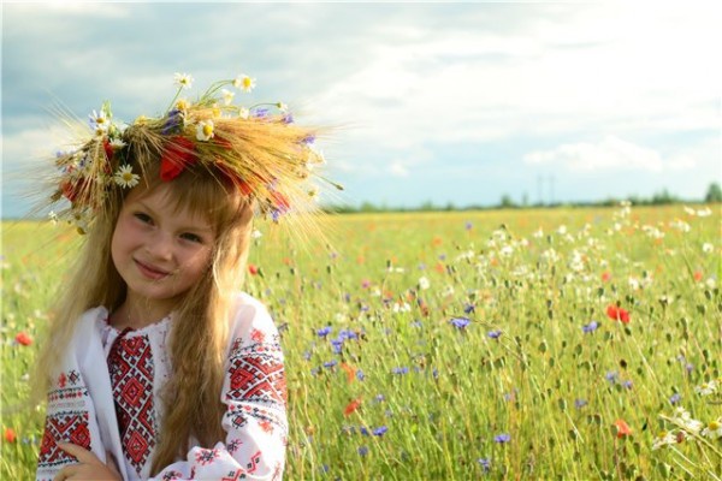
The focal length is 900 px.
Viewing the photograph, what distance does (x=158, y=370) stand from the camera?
2623mm

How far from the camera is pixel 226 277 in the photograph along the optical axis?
265 cm

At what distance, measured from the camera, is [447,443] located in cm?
290

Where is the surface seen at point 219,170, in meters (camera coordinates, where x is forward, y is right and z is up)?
(2.61, -0.41, 0.20)

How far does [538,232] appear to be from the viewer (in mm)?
4555

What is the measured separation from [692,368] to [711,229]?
590 centimetres

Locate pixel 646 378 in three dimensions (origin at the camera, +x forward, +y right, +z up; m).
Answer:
(3.29, 1.04, -0.50)

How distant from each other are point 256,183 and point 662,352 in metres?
1.87

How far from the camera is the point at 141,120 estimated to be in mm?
2791

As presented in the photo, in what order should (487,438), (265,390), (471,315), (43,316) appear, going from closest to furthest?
1. (265,390)
2. (487,438)
3. (471,315)
4. (43,316)

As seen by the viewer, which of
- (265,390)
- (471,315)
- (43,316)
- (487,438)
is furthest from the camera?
(43,316)

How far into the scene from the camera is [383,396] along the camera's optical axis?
318 centimetres

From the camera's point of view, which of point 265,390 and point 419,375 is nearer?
point 265,390

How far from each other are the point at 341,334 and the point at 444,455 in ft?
2.33

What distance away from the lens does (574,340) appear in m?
3.60

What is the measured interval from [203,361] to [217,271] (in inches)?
10.5

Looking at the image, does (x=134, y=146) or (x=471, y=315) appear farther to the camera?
(x=471, y=315)

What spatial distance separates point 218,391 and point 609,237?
19.5 feet

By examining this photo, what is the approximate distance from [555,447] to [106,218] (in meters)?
1.55

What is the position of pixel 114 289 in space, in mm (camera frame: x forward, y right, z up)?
(2914, -796, -158)

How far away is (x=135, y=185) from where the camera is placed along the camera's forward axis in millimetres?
2684

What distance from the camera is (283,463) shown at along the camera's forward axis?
2.47 meters
